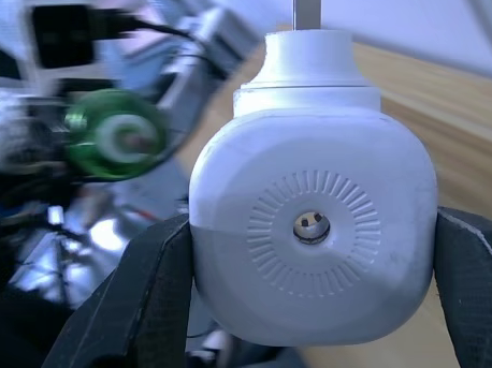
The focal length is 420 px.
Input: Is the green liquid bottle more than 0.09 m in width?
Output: no
